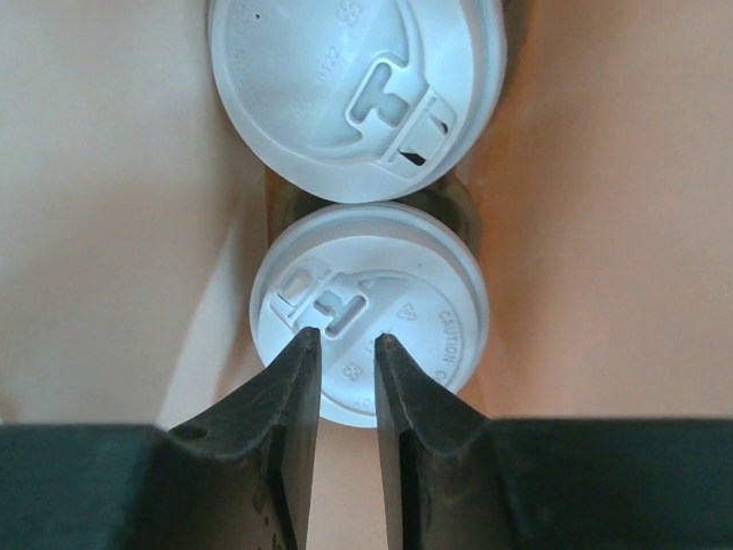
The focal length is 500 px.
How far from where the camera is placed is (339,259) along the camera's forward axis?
164 mm

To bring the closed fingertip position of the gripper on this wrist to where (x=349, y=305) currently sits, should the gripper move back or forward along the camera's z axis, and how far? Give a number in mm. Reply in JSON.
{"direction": "forward", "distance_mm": 21}

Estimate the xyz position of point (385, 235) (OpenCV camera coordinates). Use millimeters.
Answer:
(6, -13, 160)

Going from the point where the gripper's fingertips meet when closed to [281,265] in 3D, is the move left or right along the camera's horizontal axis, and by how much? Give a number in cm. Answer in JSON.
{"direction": "left", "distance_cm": 2.2}

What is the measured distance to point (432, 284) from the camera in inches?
6.62

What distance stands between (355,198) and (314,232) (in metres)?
0.017

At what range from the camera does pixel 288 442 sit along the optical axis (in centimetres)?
7.8

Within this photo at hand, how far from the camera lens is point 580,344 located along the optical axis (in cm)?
17.5

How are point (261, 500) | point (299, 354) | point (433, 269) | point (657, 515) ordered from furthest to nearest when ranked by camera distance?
1. point (433, 269)
2. point (299, 354)
3. point (261, 500)
4. point (657, 515)

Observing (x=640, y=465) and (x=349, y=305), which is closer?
(x=640, y=465)

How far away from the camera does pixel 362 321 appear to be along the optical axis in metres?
0.172

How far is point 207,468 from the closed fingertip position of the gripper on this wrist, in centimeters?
10.6

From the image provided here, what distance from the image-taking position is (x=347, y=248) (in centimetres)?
16.2

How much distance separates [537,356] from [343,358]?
0.078 meters

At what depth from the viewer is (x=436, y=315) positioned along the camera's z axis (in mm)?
173

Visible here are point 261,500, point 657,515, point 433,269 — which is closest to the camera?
point 657,515

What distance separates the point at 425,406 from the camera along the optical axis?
87 millimetres

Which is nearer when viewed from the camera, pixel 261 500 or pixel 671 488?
pixel 671 488

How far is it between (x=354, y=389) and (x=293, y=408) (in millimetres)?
91

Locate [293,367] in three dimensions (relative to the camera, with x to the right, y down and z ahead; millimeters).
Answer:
(-16, 20, 108)

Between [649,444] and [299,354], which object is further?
[299,354]

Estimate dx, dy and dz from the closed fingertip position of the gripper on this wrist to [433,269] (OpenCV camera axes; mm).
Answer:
(29, -22, 17)

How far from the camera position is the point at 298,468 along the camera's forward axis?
0.092m

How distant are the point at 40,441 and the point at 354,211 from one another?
13.7 cm

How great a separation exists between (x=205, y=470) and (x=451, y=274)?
0.132 m

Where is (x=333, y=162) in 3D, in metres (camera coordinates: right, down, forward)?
(-0.011, -0.036, 0.160)
